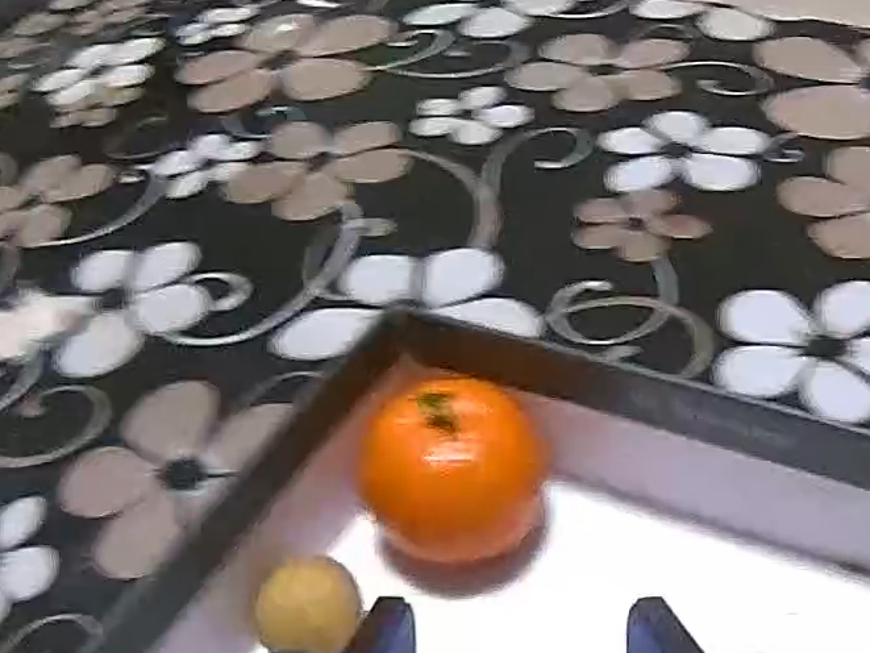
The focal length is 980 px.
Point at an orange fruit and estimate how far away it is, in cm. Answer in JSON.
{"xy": [454, 460], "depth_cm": 20.6}
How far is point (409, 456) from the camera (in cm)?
20.8
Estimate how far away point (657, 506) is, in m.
0.229
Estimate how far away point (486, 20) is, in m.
0.445
